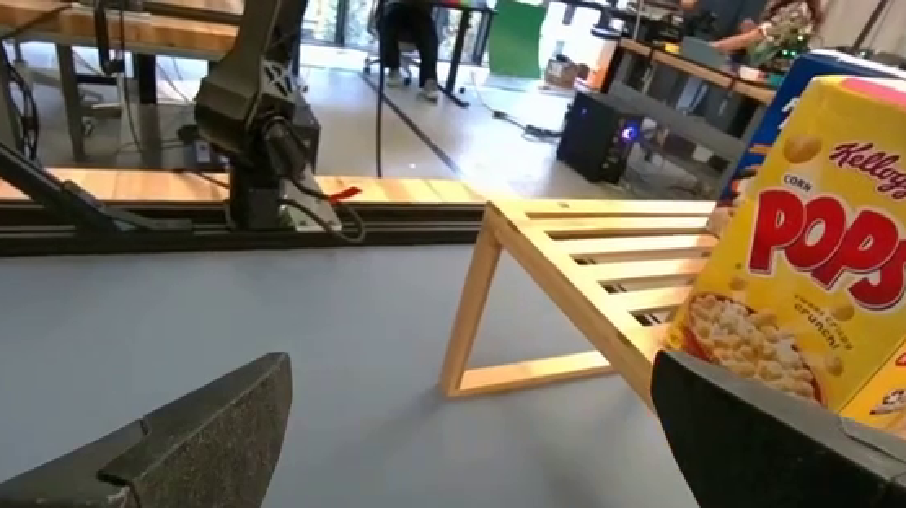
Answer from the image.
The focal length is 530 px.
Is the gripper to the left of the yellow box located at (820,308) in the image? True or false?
true

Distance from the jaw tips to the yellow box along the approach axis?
approximately 6.7 centimetres

